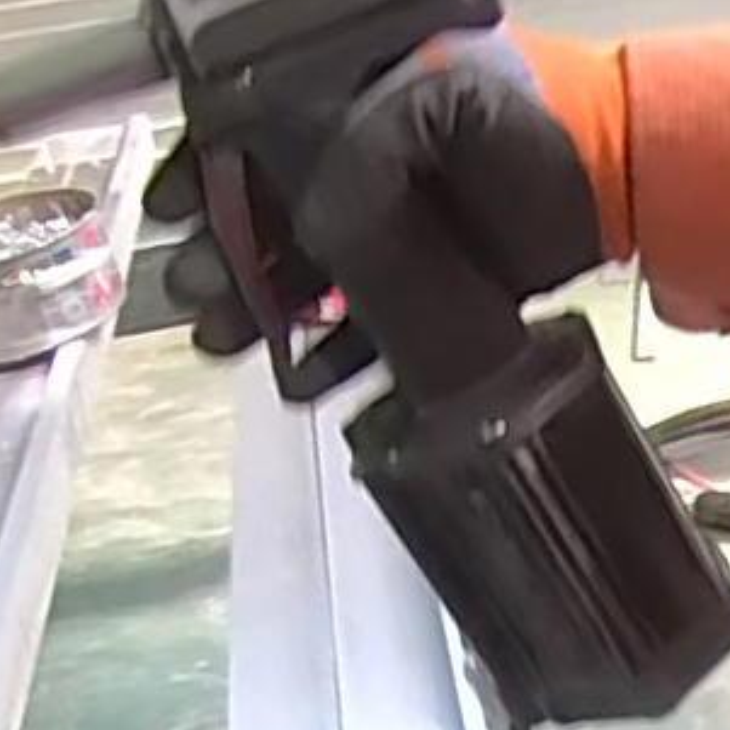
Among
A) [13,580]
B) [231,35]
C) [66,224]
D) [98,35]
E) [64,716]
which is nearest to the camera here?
[231,35]

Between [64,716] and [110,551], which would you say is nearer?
[64,716]

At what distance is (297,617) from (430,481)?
0.822 ft

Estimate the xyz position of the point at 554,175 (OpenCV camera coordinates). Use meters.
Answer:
(0.057, -0.057, 0.409)

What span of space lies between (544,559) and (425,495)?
0.045 metres

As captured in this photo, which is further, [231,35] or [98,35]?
[98,35]

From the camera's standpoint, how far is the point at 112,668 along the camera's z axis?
5.571 feet

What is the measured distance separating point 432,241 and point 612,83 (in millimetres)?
70

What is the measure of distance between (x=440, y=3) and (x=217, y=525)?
5.506 feet

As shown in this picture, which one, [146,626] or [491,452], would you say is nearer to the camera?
[491,452]

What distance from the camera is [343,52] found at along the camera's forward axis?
0.398 m

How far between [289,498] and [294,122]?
1.314ft

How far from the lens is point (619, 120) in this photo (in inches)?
15.94

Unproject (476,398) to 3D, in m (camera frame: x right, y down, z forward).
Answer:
(0.035, 0.011, 0.429)

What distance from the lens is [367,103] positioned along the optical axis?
39.9 cm

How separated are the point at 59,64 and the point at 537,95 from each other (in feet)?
8.135

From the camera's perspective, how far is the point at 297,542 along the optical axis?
75.1 centimetres

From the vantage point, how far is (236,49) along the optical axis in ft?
1.294

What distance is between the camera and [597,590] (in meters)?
0.443

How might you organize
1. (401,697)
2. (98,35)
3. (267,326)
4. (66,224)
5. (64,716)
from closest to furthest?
(267,326) < (401,697) < (66,224) < (64,716) < (98,35)

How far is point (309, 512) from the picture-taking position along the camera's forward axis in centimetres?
76.8

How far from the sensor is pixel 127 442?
2316 millimetres

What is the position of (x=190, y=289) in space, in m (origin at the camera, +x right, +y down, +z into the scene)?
(-0.053, -0.023, 0.420)
